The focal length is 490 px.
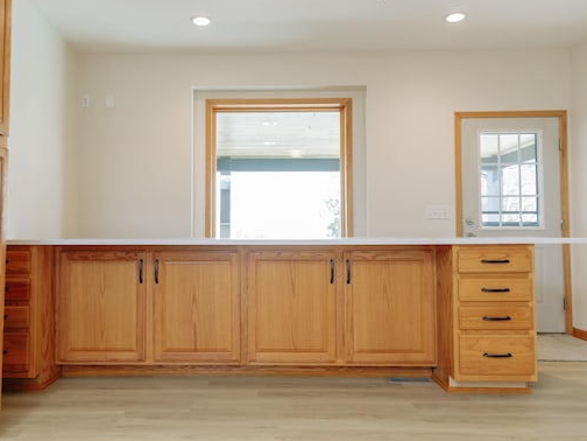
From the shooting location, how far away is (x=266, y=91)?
4464 mm

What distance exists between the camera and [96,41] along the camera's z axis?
13.2 ft

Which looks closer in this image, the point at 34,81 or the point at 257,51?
the point at 34,81

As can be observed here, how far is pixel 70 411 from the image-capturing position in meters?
2.36

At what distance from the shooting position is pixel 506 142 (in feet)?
14.7

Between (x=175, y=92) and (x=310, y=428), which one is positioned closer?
(x=310, y=428)

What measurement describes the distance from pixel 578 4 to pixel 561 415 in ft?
9.26

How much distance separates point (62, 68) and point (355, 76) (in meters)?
2.49

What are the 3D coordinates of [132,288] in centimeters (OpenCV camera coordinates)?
(-95, 40, 286)

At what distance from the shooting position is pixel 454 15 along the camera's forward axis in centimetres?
371

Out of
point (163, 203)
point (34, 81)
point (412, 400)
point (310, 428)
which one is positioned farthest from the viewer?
point (163, 203)

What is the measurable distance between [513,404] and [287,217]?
7.26 meters

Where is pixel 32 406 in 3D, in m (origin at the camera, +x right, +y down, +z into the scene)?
(-1.31, 0.93, 2.41)

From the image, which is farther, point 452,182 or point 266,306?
point 452,182

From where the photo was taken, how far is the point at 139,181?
4.26 m

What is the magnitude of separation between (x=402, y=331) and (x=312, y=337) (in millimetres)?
519

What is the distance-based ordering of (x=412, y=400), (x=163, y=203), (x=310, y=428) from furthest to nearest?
(x=163, y=203), (x=412, y=400), (x=310, y=428)

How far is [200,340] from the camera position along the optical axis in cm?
287

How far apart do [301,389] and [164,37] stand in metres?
2.94

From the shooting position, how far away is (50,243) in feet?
8.68

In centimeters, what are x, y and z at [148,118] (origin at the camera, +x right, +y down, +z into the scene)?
(-128, -90, 428)

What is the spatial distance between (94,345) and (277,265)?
1.17m

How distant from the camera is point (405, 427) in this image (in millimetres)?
2241
